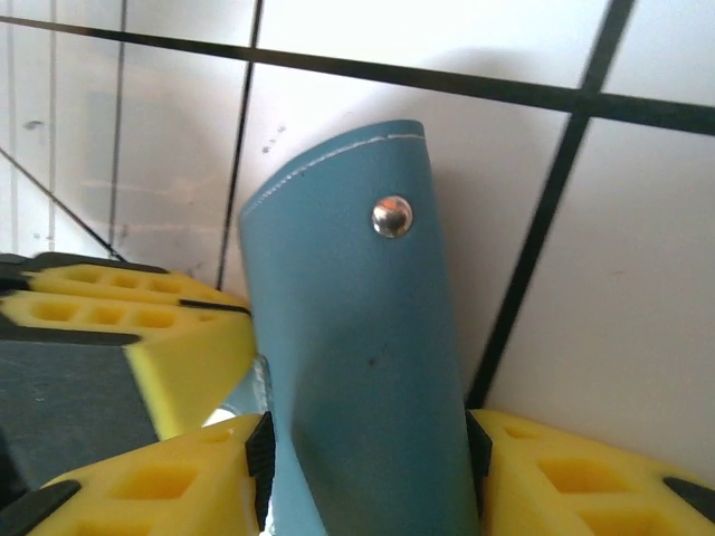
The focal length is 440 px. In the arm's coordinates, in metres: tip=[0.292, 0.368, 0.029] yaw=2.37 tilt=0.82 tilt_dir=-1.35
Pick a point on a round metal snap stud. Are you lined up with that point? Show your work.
Round metal snap stud: pixel (391, 216)
Spot straight below the gripper: (366, 435)
Gap right in the image ≈ 0.013 m
Gap up in the image ≈ 0.045 m
Image right, in the arm's axes = (cos(yaw), sin(yaw)) = (cos(2.37), sin(2.37)) = (-0.717, 0.697)
Image up, in the arm's axes = (-sin(yaw), cos(yaw)) = (-0.697, -0.717)
Move = gap right × image right + gap up × image up = 0.013 × (-0.717, 0.697) + 0.045 × (-0.697, -0.717) = (-0.041, -0.023) m
New position = tip + move = (0.292, 0.368) + (-0.041, -0.023) = (0.251, 0.345) m
Distance to move = √((-0.041)² + (-0.023)²) = 0.047 m
Lined up (within 0.02 m)? 0.047 ≥ 0.02, so no
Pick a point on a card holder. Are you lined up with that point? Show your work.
Card holder: pixel (358, 336)
Spot straight below the gripper: (366, 435)
Gap right in the image ≈ 0.009 m
Gap up in the image ≈ 0.024 m
Image right, in the arm's axes = (cos(yaw), sin(yaw)) = (cos(2.37), sin(2.37)) = (-0.717, 0.697)
Image up, in the arm's axes = (-sin(yaw), cos(yaw)) = (-0.697, -0.717)
Move = gap right × image right + gap up × image up = 0.009 × (-0.717, 0.697) + 0.024 × (-0.697, -0.717) = (-0.023, -0.011) m
New position = tip + move = (0.292, 0.368) + (-0.023, -0.011) = (0.269, 0.357) m
Distance to move = √((-0.023)² + (-0.011)²) = 0.025 m
Lined up (within 0.02 m)? 0.025 ≥ 0.02, so no
